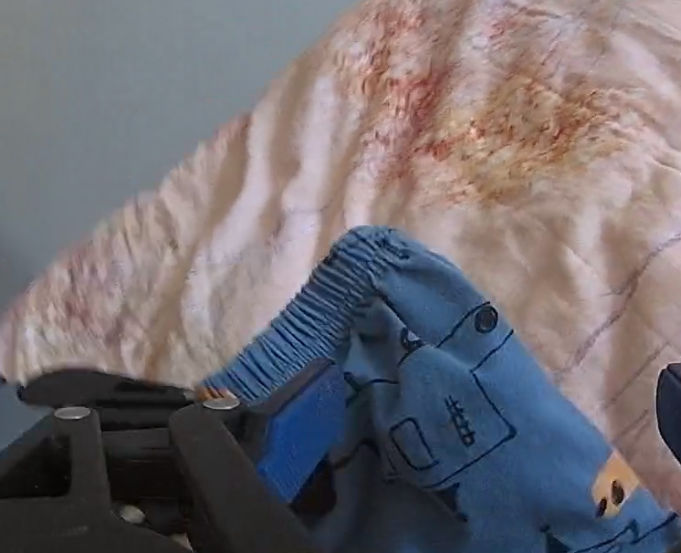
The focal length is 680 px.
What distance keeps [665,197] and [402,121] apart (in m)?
0.209

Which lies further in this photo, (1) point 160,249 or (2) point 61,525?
(1) point 160,249

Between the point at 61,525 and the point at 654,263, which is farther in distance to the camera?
the point at 654,263

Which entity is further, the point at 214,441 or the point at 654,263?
the point at 654,263

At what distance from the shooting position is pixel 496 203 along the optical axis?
35.0 cm

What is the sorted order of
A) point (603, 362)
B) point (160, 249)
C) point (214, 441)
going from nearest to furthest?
point (214, 441), point (603, 362), point (160, 249)

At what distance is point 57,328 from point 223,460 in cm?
47.2

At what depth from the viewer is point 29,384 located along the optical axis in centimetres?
28.0

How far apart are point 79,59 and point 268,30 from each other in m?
0.409

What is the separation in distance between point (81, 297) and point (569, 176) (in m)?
0.376

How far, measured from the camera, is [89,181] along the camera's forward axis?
145.1 cm

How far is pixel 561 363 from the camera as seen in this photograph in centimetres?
27.2

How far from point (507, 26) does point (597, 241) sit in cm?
22.0

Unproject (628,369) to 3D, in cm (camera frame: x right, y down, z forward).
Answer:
(11.2, 3.9, 25.3)

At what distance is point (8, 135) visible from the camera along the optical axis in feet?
4.428

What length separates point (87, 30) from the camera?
1278mm

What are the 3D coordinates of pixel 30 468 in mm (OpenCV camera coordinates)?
(-44, 26, 85)

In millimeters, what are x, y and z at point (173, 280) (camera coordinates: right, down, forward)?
(-116, 4, 464)

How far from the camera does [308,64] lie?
53.2 cm

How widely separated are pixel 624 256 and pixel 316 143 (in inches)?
9.73

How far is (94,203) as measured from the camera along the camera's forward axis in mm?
1480

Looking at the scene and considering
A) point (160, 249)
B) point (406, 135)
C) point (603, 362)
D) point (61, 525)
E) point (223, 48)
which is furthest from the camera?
point (223, 48)

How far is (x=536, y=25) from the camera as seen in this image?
42.3 cm
